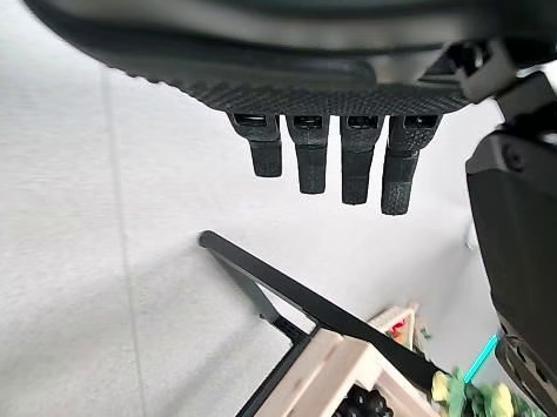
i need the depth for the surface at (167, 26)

5.5 cm

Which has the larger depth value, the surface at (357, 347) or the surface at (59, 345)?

The surface at (59, 345)

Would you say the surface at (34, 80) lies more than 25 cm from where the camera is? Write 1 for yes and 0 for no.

1

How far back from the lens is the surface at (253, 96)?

7.7 cm

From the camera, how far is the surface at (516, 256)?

6.3 cm

